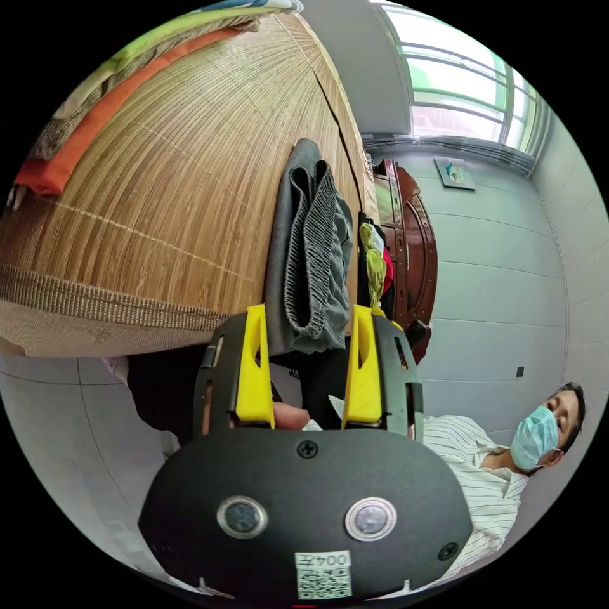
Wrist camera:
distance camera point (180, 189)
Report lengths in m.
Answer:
roughly 0.096 metres
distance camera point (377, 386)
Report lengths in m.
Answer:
roughly 0.070 metres
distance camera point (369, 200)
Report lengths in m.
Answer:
roughly 1.490 metres
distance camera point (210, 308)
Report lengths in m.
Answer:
roughly 0.140 metres
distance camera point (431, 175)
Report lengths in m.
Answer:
roughly 1.688 metres
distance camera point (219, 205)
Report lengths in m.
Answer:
roughly 0.135 metres
